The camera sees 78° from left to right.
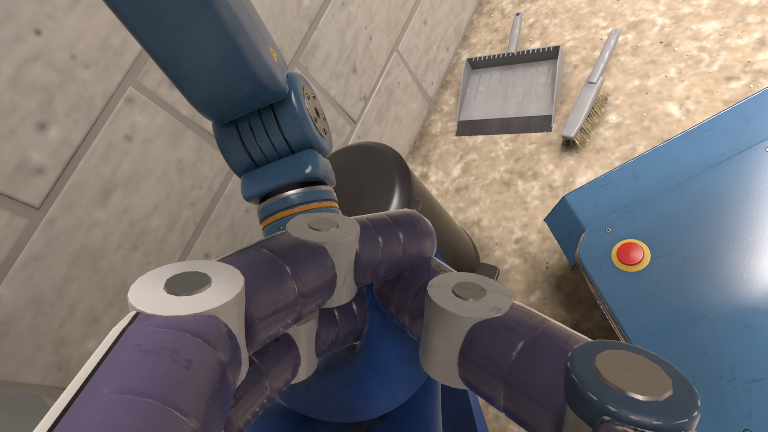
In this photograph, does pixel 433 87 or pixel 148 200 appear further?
pixel 433 87

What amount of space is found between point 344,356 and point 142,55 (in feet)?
2.368

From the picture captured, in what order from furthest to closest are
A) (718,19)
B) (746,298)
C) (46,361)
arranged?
1. (718,19)
2. (46,361)
3. (746,298)

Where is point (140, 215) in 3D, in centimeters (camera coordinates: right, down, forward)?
(-38.1, -0.1, 74.2)

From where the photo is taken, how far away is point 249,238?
3.012 ft

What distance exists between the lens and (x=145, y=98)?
0.712 m

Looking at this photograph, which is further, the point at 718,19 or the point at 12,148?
the point at 718,19

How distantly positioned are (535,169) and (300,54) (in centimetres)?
56.9

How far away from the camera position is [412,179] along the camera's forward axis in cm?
77.9

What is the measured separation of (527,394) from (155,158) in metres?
0.772

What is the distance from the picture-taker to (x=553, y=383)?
0.081 meters

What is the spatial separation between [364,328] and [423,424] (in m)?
0.030

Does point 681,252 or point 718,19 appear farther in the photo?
point 718,19

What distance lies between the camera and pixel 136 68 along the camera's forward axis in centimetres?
69.5

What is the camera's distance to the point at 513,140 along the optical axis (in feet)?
3.734

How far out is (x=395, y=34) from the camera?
3.711 feet

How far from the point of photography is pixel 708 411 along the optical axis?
0.538 m

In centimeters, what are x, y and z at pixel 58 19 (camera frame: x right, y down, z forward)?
(-41.7, -25.2, 60.8)

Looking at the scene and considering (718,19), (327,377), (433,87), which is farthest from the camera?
(433,87)

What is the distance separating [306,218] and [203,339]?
0.146 feet

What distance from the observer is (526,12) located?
4.254 feet

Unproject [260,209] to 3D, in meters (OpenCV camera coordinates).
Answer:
(-0.087, -0.005, 0.336)

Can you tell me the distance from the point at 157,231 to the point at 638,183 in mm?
775
